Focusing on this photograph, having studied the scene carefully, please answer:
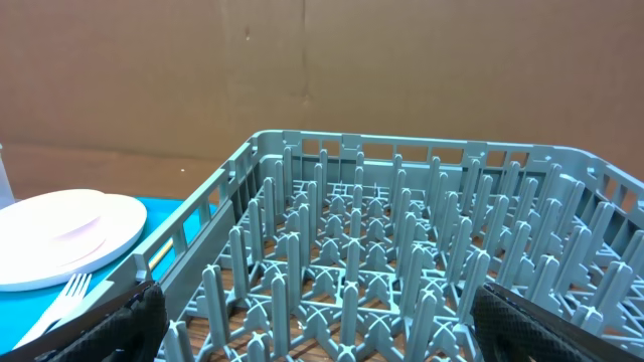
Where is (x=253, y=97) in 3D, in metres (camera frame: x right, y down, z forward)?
(-0.122, -0.153, 0.605)

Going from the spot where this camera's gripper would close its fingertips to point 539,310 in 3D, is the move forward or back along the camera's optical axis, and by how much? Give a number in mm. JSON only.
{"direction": "back", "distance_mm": 22}

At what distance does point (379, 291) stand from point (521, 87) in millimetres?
415

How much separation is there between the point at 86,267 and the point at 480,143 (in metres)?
0.519

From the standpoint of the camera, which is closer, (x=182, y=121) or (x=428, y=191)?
(x=428, y=191)

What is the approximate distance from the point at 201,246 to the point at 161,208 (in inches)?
7.50

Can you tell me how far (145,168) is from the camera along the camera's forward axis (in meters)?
0.631

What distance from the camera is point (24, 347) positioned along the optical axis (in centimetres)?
5.8

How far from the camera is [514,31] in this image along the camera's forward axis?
0.490 m

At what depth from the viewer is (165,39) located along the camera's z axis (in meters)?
0.591

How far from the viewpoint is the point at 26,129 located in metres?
0.721

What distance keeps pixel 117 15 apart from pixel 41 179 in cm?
32.7

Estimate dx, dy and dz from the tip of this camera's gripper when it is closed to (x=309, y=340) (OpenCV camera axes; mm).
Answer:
(-8, 106, 190)

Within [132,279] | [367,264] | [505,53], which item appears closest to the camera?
[132,279]

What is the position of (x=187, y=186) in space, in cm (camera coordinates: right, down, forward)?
(-23.0, 1.2, 57.0)

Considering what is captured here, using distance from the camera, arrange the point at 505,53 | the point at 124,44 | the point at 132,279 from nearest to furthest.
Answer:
the point at 132,279
the point at 505,53
the point at 124,44

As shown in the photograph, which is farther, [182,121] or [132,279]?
[182,121]

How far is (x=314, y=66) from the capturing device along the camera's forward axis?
22.21 inches

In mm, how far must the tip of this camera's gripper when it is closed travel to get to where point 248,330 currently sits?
216

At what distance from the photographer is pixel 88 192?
434mm

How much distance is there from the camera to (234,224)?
41.5 centimetres

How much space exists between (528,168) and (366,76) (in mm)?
288

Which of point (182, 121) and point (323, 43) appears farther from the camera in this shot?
point (182, 121)

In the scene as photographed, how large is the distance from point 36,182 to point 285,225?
48.3cm

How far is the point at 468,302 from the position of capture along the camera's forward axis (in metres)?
0.293

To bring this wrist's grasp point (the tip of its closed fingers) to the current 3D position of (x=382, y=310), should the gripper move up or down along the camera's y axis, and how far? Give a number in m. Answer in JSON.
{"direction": "down", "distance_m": 0.085}

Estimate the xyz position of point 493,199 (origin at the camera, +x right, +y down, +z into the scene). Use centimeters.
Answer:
(25.3, 2.9, 47.2)
